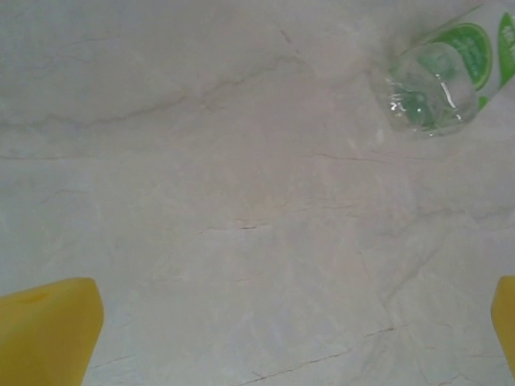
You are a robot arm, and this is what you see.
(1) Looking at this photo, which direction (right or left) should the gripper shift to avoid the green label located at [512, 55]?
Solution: Left
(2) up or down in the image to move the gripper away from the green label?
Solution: Down
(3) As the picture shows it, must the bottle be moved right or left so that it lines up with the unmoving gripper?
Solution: Left
